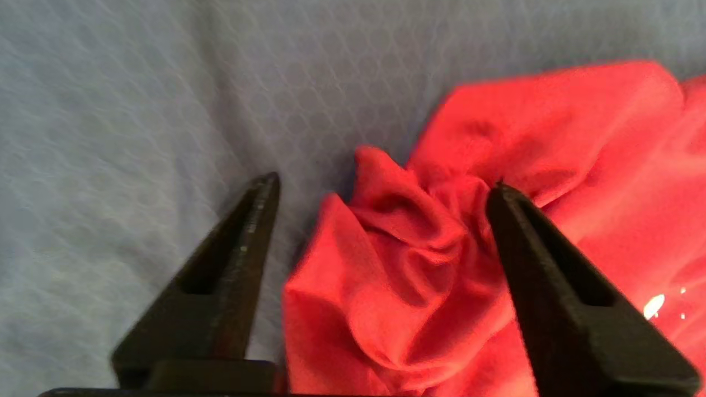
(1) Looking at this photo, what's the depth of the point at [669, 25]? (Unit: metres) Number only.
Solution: 0.135
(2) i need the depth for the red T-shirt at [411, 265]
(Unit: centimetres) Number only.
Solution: 11.4
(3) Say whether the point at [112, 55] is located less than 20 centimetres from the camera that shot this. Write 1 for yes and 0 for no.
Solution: 1
